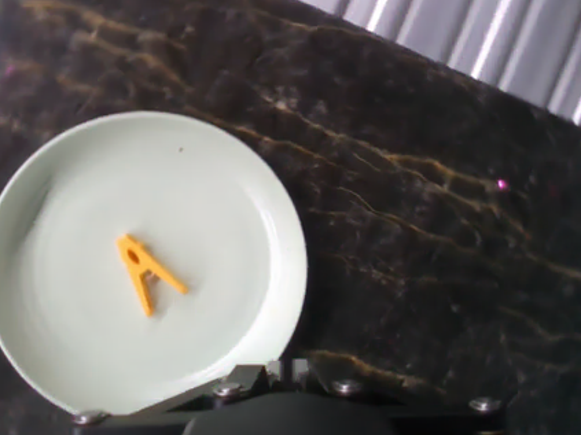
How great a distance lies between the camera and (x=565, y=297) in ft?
1.447

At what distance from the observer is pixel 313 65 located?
0.419 meters

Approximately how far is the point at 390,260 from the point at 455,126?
103mm

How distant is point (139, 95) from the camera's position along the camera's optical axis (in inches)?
16.16

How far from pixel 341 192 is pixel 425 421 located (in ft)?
1.016

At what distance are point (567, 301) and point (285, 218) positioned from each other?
0.213m

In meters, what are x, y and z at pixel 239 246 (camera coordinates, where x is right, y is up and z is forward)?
(-0.034, -0.019, 0.416)

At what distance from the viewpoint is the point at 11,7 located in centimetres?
40.2

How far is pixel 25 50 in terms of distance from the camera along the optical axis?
0.404 metres

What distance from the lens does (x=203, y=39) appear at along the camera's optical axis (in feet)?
1.352

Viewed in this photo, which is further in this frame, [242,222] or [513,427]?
[513,427]

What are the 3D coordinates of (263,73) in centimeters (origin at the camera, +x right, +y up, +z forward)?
(-1.9, 9.7, 41.6)

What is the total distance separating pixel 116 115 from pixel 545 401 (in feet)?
1.155

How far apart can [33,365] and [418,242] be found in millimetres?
261

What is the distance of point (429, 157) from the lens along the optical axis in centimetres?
42.8

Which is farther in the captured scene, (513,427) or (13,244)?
(513,427)

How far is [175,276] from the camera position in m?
0.414

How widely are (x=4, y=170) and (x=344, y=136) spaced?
22.4 cm

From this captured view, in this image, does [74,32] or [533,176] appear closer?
[74,32]

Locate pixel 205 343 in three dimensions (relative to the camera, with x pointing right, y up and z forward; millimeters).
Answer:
(-57, -84, 418)

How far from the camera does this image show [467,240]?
0.433 m
